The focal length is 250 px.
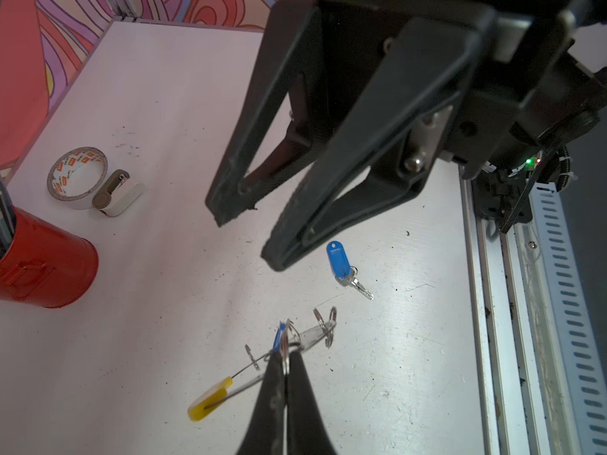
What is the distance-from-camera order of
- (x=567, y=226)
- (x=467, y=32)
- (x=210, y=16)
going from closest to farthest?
1. (x=467, y=32)
2. (x=567, y=226)
3. (x=210, y=16)

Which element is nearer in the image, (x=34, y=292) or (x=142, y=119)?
(x=34, y=292)

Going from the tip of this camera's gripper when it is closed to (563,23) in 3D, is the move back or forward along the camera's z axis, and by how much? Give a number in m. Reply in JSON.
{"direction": "back", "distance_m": 0.022}

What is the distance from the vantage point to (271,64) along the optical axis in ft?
0.296

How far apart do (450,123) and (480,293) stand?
324 mm

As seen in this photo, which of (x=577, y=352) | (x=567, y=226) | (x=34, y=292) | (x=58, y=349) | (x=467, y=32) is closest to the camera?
(x=467, y=32)

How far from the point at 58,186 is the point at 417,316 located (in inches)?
21.18

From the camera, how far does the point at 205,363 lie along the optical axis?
0.975 ft

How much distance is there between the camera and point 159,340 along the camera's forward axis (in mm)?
303

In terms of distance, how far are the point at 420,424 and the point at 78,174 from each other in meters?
0.571

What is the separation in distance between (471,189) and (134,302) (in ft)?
1.630

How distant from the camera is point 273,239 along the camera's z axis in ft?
0.274

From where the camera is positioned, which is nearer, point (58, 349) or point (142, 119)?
point (58, 349)

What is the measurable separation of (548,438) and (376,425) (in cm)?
17.7

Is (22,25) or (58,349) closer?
(58,349)

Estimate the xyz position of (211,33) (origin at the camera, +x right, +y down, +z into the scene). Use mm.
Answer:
(-195, -380, 514)

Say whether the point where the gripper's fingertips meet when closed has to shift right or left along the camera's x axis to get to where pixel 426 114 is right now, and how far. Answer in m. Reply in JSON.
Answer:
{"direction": "right", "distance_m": 0.045}

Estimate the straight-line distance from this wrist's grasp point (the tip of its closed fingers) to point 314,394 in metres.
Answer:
0.236

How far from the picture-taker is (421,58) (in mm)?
74

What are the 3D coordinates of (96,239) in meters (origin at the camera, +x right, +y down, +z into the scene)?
(-0.300, 0.016, 0.346)

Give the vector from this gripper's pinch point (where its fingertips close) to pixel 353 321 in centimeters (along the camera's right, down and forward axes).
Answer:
(6.8, 5.9, 22.8)

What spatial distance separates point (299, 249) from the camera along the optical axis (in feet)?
0.301

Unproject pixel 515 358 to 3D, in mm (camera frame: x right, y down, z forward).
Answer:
(244, 141, 317)

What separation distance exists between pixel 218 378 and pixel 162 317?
102 millimetres

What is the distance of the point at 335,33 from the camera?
9.5cm

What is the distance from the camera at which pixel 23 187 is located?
0.375 meters

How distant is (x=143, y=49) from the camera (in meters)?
0.496
